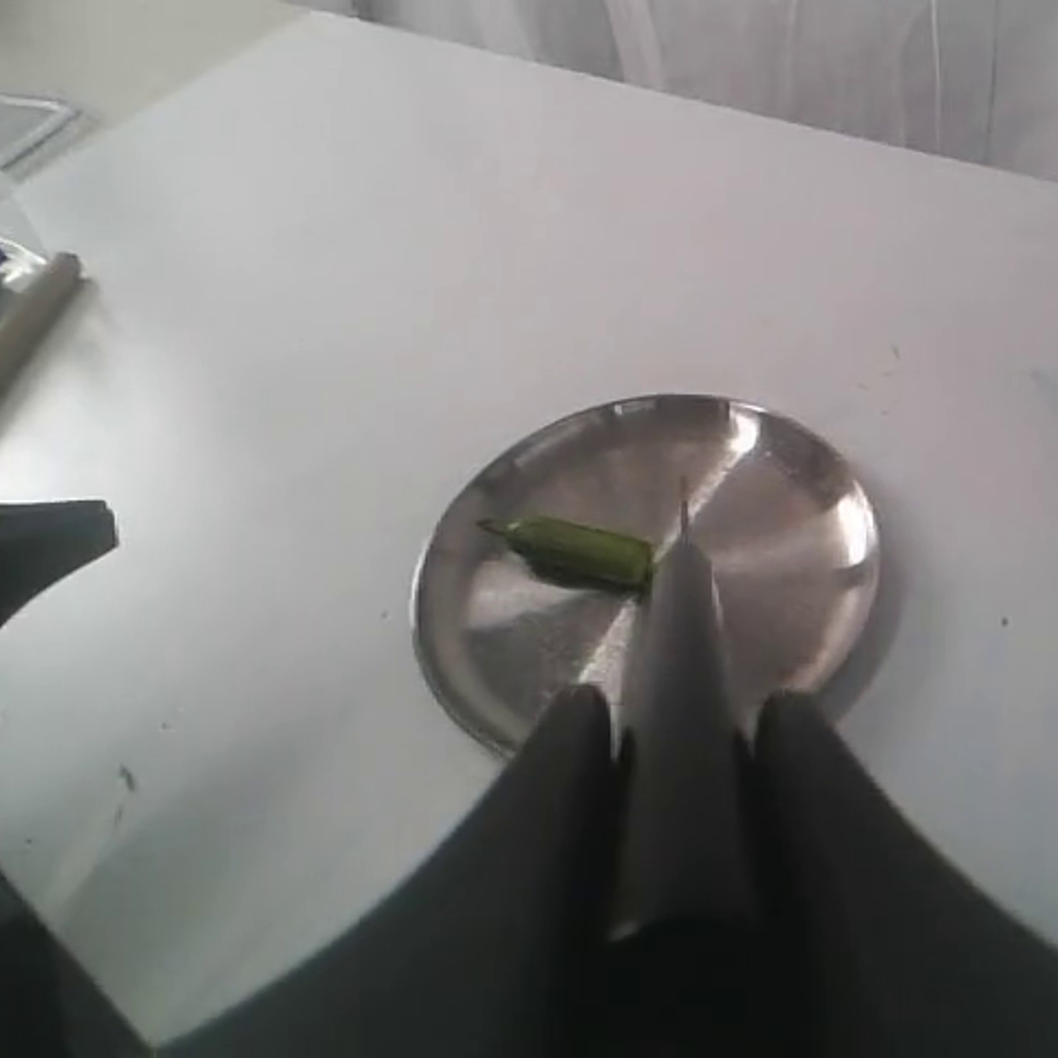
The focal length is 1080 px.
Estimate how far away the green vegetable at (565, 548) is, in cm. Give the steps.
Physical size ~ 3.2 cm
Edge pixels: (558, 580), (571, 524)
Apparent size = sqrt((571 - 558)**2 + (580 - 524)**2) = 57 px
Depth = focal length * physical size / apparent size = 1080 * 3.2 / 57 = 60.6 cm
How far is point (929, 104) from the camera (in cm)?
86.0
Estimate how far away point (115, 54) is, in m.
1.255
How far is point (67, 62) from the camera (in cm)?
127.1
